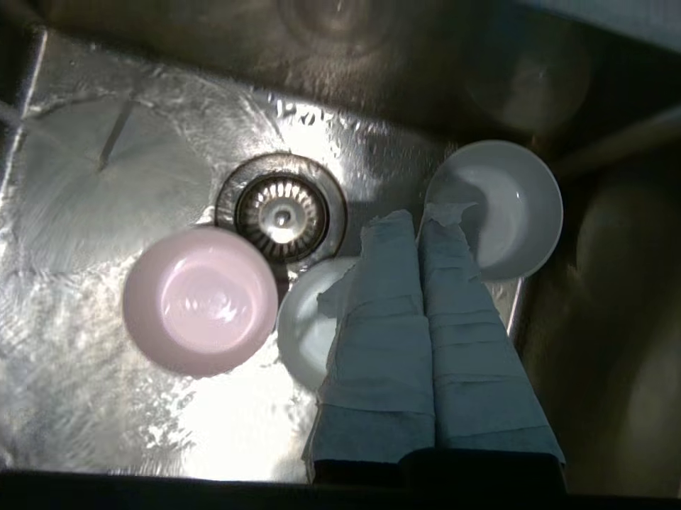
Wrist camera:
Is the white bowl at (302, 333) farther from the camera than the spot at (679, 366), or is it the other way around?
the white bowl at (302, 333)
Depth reading at the grey bowl at (516, 205)? No need to be exact. Say it as you would aloud.
forty-two centimetres
what depth is the pink bowl at (201, 302) at
No need to be exact. Say it as you would aloud.
forty-one centimetres
Along the viewing direction, how far away is the strainer drain at (281, 209)? No need to be exact. Say it as you would aloud.
forty-three centimetres
The spot at (73, 106) is how far from the camera? No need to be exact. Say it as you would aloud.
forty-two centimetres
How much larger is the depth of the spot at (477, 236) than that of the spot at (430, 27)? No need to be exact. Say it as you would aloud.
sixteen centimetres
The spot at (656, 114) — depth? No need to be exact. Say it as you would aloud.
twenty-eight centimetres
I'm wondering how far the strainer drain at (281, 209) is from the pink bowl at (201, 302). No need to be exact. Say it as you would aloud.
eleven centimetres
